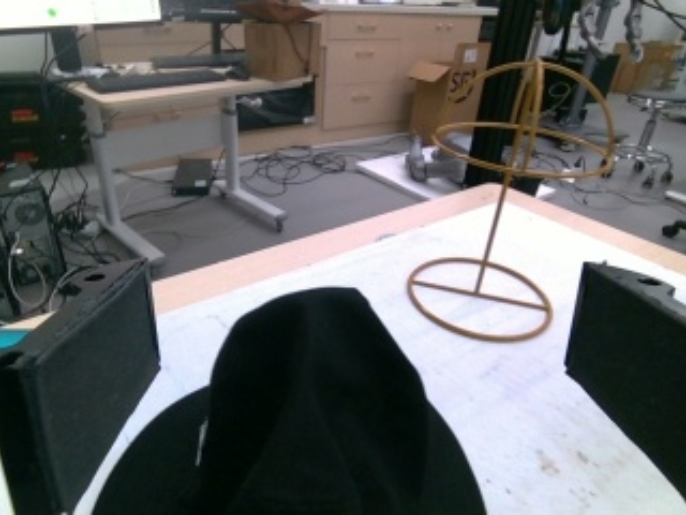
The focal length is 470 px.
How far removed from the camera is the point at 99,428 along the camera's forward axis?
0.071m

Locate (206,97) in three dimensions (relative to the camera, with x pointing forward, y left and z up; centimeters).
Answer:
(146.4, 43.7, 51.2)

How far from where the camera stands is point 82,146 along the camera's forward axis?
2.484 m

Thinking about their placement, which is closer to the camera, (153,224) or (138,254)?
(138,254)

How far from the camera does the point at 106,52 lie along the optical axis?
6.972ft

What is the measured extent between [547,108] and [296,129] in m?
2.015

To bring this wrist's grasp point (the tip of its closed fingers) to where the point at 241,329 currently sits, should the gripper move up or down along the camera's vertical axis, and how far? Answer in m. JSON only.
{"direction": "down", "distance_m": 0.032}

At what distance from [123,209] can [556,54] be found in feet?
11.713

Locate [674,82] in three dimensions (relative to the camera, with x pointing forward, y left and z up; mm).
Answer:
(4479, -3065, 1624)

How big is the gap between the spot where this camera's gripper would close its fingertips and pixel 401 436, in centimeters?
17.5

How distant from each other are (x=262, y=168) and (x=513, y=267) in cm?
219.7

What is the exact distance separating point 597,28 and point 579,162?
1.094m

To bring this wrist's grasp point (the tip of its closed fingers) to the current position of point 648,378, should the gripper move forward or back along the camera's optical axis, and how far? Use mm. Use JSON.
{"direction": "back", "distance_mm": 31}

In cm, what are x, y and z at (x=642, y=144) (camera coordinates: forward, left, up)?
(298.8, -185.3, 70.1)

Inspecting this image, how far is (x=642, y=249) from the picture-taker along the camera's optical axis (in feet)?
2.293

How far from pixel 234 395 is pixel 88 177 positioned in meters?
2.598

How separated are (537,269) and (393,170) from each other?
211.6cm

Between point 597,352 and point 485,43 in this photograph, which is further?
point 485,43

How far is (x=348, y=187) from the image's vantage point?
96.88 inches

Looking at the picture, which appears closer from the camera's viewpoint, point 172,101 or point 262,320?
point 262,320

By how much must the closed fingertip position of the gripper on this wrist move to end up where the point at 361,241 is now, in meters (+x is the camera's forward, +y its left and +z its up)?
(0.554, -0.022, 0.030)

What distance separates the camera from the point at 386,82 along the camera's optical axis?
3139mm

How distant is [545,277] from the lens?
0.593 meters

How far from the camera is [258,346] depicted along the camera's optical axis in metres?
0.243

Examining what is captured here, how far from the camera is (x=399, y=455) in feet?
0.843

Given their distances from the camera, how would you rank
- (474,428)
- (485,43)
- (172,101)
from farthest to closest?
(485,43) > (172,101) > (474,428)

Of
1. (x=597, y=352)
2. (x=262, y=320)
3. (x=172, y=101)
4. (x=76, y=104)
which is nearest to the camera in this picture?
(x=597, y=352)
